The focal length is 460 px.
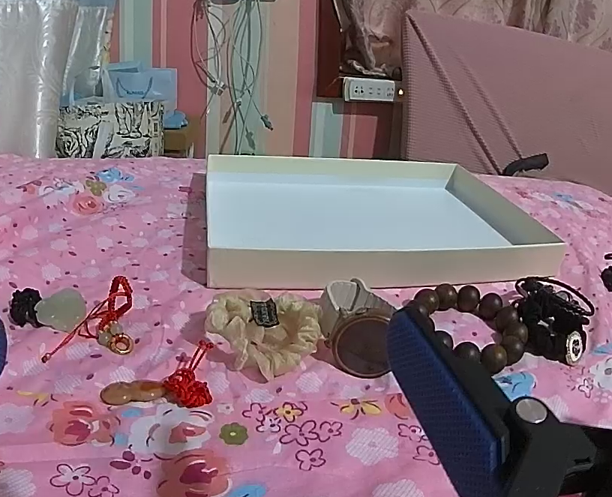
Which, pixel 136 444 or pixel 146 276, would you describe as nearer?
pixel 136 444

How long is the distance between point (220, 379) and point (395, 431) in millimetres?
99

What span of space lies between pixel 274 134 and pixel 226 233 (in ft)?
2.942

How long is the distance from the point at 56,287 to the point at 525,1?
145.5 cm

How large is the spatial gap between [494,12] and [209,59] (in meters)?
0.867

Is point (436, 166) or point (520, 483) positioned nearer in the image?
point (520, 483)

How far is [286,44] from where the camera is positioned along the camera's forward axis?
1157 millimetres

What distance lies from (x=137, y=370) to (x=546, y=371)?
0.259 metres

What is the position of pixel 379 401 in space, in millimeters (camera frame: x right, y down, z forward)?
(44, 85, 247)

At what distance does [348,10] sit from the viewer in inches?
43.18

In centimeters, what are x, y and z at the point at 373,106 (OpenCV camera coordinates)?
(20.1, -39.3, 126.6)

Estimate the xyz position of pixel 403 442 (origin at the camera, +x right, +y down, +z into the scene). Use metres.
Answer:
(0.054, 0.098, 0.219)

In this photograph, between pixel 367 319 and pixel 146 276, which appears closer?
pixel 367 319

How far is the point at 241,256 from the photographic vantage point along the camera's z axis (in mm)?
323

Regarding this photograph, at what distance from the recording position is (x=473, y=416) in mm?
77

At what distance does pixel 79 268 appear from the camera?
32.5 cm

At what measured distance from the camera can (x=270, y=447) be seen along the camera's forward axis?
20.9 centimetres

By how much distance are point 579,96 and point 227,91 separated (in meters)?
1.122

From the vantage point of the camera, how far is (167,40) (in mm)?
1106

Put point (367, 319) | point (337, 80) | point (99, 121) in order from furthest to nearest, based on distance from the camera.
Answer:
1. point (337, 80)
2. point (99, 121)
3. point (367, 319)

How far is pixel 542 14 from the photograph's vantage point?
122.0 cm

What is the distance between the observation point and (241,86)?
3.899ft

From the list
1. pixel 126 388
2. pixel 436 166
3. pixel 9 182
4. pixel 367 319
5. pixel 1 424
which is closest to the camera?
pixel 1 424
